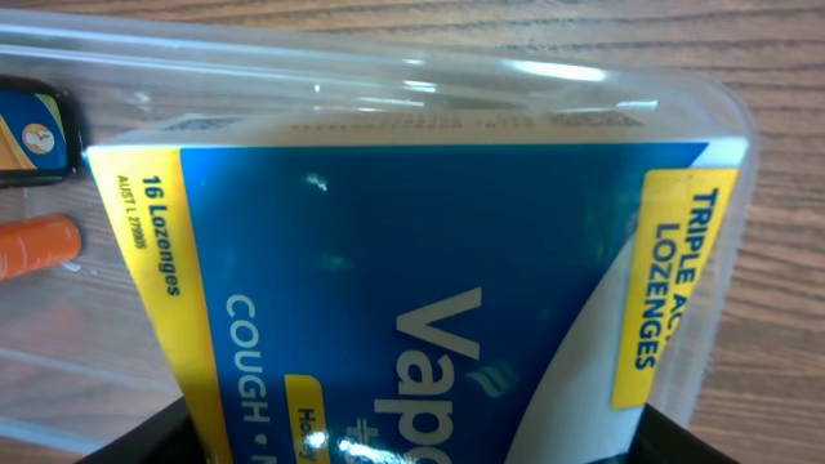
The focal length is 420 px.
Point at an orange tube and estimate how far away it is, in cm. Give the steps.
Pixel: (39, 239)
Edges: (31, 218), (42, 267)
Size in the image = sqrt((42 - 31)^2 + (267 - 218)^2) = 50 px
True size ≈ 2.7 cm
Depth = focal length * true size / size in the image = 420 * 2.7 / 50 = 22.7 cm
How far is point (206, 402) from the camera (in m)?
0.064
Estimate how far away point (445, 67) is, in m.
0.189
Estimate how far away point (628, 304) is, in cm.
5.5
